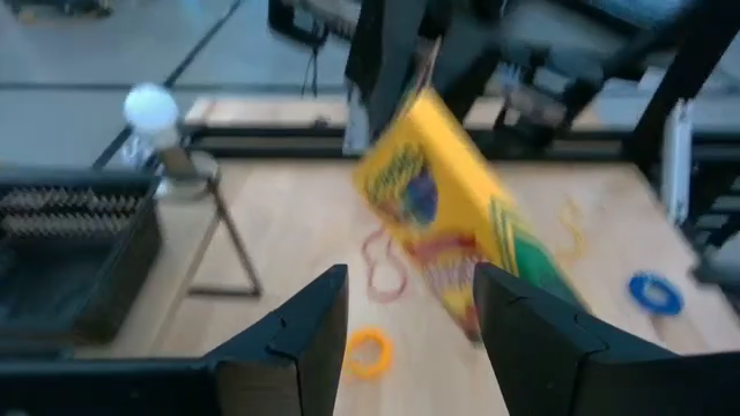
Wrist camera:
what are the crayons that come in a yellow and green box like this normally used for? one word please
colouring
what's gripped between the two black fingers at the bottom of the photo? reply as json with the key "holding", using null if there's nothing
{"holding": null}
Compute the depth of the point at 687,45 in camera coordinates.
43.7cm
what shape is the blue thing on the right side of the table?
a round ring
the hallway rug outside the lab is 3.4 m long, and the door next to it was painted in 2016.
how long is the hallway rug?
the hallway rug is 3.4 m long.
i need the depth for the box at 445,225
11.8cm
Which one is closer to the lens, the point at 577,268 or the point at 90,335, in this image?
the point at 90,335
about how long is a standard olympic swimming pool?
an olympic swimming pool is 50 metres long.
